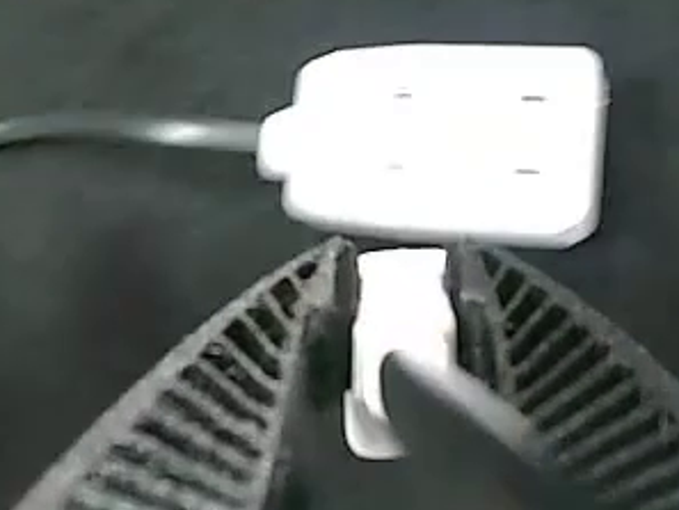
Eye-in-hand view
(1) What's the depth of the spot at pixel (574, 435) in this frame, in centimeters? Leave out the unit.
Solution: 9.8
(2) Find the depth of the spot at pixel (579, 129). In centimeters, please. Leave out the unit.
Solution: 15.7
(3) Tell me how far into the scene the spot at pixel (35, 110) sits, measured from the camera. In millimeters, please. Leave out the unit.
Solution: 218
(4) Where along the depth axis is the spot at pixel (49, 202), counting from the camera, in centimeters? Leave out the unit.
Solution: 21.5
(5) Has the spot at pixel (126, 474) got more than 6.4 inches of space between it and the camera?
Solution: no
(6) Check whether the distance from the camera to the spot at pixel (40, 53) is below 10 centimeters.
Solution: no
